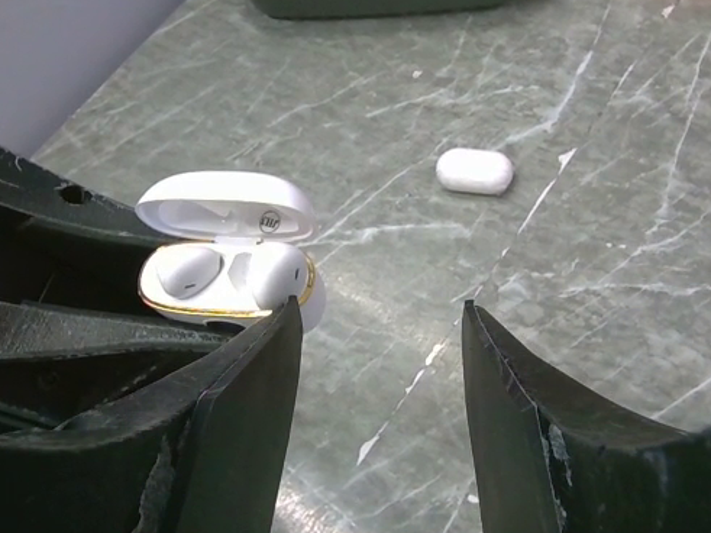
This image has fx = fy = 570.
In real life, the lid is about 51 mm long.
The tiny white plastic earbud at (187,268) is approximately 18 mm in width.
